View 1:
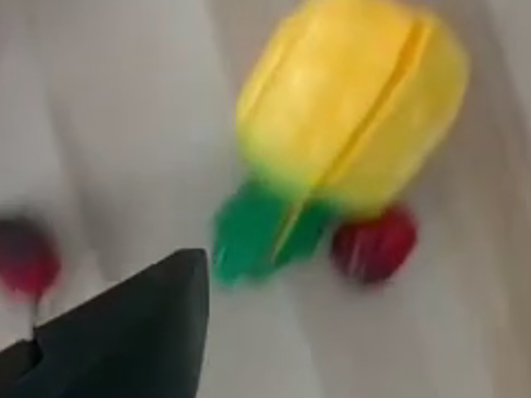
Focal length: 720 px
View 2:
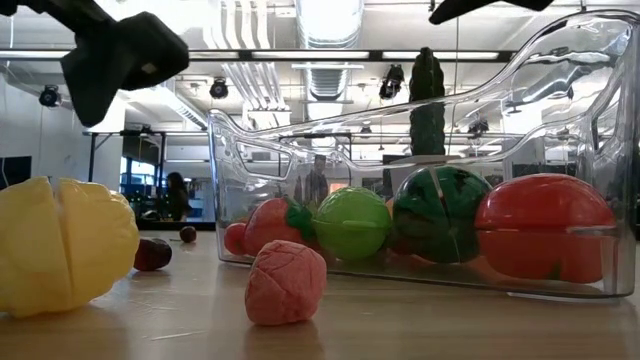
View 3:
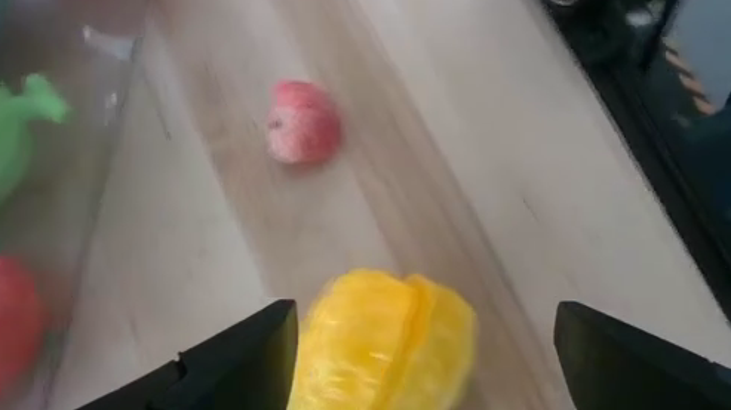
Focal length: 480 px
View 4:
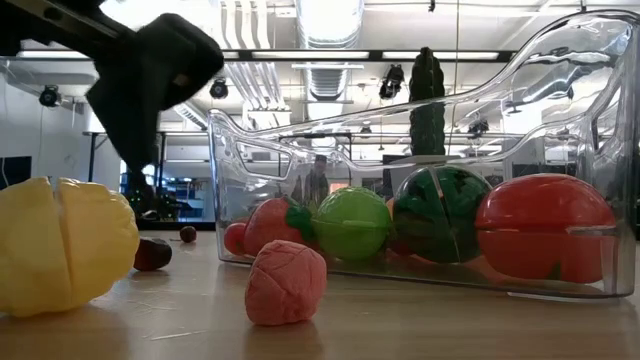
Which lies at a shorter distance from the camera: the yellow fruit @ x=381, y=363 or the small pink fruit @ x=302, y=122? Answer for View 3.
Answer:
It's the yellow fruit.
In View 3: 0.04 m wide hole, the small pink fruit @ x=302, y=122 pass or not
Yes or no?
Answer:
yes
